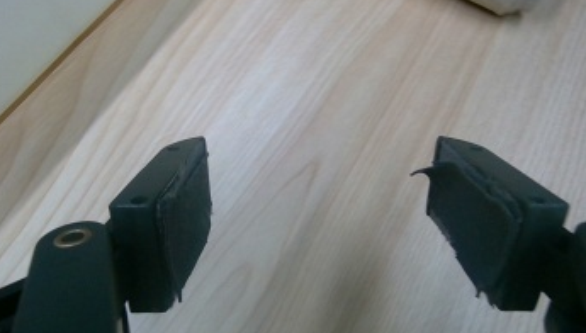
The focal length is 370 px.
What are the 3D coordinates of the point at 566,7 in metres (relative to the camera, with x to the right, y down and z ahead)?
(0.133, -0.077, 0.178)

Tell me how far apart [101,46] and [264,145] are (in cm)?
10.6

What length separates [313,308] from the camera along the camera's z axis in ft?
0.420

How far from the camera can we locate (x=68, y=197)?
15.3 centimetres

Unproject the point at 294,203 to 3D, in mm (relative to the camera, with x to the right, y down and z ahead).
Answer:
(1, 14, 145)

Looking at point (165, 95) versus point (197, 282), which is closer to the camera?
point (197, 282)

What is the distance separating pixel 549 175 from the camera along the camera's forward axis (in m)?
0.142

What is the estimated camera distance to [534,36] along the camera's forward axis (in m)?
0.172

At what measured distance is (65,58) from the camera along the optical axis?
0.187m

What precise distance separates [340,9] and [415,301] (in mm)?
142

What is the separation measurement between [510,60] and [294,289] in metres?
0.140

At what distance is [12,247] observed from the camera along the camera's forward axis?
146 mm

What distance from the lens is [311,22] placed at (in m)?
0.185

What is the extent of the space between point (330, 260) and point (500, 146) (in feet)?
0.275

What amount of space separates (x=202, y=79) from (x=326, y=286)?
0.110 meters

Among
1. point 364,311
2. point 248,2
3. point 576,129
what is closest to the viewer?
point 364,311

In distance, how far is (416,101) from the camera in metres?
0.161

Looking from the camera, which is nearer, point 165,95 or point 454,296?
point 454,296

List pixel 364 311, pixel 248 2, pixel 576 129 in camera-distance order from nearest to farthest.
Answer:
1. pixel 364 311
2. pixel 576 129
3. pixel 248 2

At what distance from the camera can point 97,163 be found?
15.9 centimetres

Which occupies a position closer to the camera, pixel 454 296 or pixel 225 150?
pixel 454 296

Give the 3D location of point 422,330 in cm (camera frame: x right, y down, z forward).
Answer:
(4.3, 5.5, 12.3)

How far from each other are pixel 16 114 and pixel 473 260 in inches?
7.87
